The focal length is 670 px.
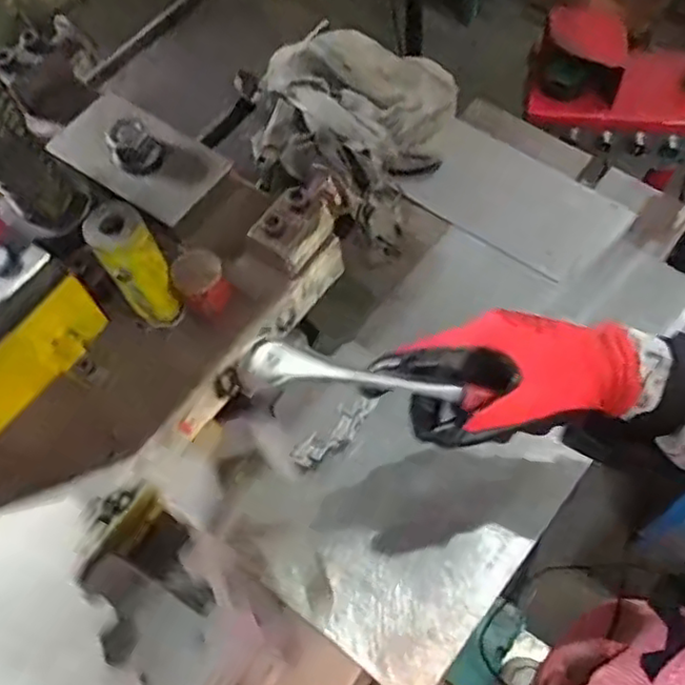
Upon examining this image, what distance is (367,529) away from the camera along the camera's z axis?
58.2 centimetres

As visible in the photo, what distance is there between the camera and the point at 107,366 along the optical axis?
535mm

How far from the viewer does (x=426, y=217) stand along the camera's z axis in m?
0.751

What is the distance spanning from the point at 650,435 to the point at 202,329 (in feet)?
1.145

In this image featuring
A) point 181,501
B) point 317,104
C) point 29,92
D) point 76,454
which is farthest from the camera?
point 317,104

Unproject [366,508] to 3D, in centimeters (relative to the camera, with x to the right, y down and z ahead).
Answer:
(2.3, 15.3, 59.1)

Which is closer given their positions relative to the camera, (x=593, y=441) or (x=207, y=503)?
(x=207, y=503)

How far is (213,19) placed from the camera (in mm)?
1068

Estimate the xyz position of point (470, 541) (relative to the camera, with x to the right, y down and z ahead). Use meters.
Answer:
(0.116, 0.180, 0.575)

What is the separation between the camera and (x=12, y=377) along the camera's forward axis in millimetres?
507

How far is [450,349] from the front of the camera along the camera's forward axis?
0.393m

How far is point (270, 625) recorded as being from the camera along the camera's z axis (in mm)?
540

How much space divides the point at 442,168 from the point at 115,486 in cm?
55.2

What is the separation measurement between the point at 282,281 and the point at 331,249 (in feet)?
0.183

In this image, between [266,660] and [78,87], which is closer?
[266,660]

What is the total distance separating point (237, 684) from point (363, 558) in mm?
146

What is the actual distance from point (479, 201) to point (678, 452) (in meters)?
0.408

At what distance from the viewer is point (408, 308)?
2.296 ft

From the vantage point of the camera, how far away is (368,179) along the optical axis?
769 mm

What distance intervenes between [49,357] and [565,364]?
37.7 centimetres

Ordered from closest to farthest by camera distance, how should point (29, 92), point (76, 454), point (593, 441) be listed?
1. point (593, 441)
2. point (76, 454)
3. point (29, 92)

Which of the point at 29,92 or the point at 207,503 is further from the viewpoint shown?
the point at 29,92

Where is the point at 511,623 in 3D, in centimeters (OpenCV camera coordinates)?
(32.5, 53.8, 119.8)
